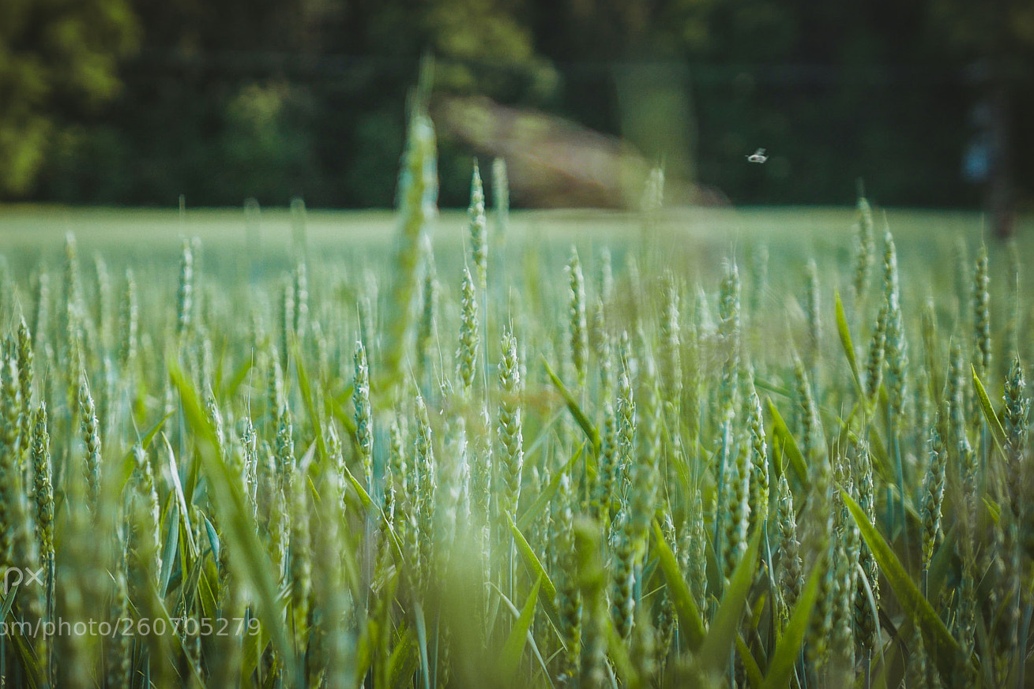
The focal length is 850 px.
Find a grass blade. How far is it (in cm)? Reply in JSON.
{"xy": [911, 597], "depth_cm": 49.5}
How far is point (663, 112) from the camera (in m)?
0.362
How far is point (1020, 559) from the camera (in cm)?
44.9
